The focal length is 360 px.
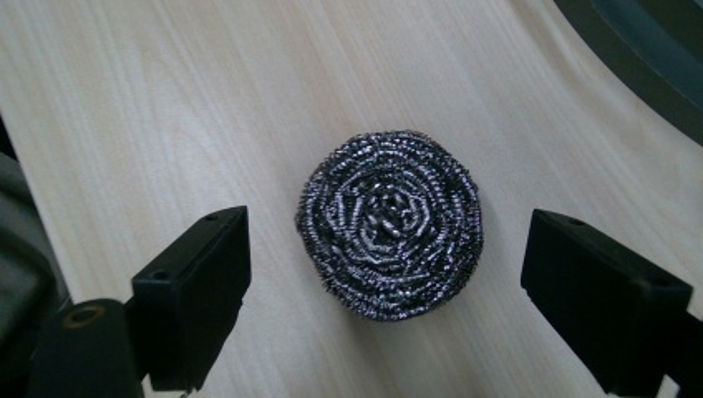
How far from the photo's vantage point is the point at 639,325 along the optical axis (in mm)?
62

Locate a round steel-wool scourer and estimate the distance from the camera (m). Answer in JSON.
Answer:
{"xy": [390, 223], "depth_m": 0.107}

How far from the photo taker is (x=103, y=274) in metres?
0.15

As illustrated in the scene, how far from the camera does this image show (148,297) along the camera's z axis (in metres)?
0.06

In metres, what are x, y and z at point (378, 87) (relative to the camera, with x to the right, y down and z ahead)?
(0.012, -0.046, 0.150)

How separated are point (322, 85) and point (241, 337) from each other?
0.11m

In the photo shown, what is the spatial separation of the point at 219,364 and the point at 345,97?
0.391 ft

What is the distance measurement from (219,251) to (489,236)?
0.10 metres

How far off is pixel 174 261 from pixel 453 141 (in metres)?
0.11

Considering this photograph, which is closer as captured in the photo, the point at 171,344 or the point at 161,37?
the point at 171,344

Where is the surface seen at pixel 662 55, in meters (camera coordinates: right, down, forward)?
(0.113, -0.052, 0.130)

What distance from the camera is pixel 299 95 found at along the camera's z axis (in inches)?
5.95

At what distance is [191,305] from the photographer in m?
0.07

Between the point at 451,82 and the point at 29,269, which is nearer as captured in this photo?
the point at 451,82

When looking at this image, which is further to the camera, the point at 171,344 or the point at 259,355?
the point at 259,355

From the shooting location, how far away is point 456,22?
0.493 feet

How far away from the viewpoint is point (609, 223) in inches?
5.46

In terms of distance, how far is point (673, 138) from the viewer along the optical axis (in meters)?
0.14
